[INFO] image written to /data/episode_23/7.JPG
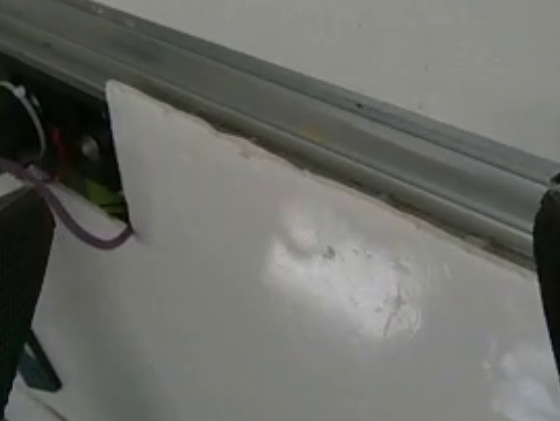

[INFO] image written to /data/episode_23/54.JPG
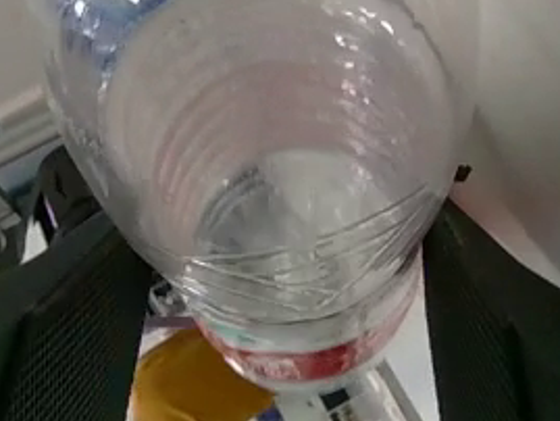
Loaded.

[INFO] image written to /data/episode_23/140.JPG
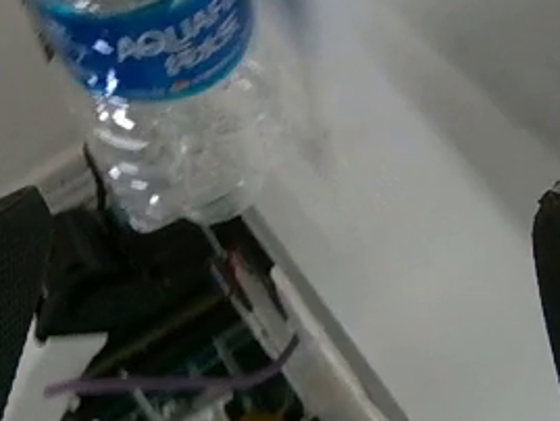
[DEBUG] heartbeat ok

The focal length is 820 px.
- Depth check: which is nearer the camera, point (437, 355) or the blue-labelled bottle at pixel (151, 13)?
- Looks like the blue-labelled bottle at pixel (151, 13).
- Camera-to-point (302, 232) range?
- Estimated at 406 mm.
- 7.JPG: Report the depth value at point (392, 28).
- Somewhere near 360 mm.
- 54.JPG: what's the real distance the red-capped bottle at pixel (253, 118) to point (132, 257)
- Around 38 mm.
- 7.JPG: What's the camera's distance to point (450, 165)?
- Somewhere near 376 mm.
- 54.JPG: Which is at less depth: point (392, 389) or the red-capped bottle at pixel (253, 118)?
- Closer: the red-capped bottle at pixel (253, 118)
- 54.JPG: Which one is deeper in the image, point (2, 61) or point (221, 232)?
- Looks like point (2, 61).
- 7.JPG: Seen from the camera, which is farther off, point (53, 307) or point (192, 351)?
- Point (53, 307) is further.
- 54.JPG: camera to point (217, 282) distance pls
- Roughly 120 mm.
